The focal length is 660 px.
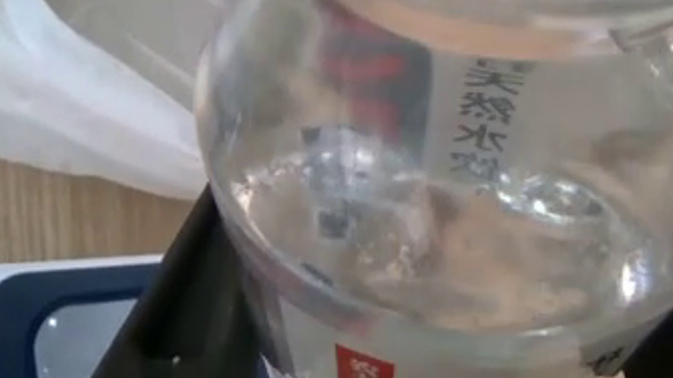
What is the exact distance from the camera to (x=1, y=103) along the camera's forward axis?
209 millimetres

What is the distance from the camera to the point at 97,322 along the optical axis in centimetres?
20.2

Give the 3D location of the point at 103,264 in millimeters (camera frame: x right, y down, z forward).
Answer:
(-72, 23, 207)

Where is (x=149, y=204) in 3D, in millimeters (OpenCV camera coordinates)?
(-86, 7, 306)

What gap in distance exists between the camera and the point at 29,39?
0.636 feet

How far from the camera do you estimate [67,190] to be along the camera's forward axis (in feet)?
0.904

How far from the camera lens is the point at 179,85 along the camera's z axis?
34.3 cm

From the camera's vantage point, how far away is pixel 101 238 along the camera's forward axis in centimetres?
28.0

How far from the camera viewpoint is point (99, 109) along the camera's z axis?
0.688 ft

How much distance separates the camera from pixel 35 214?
0.260 metres

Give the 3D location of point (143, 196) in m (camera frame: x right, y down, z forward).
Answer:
(-0.088, 0.003, 0.305)

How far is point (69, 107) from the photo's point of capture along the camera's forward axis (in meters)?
0.208
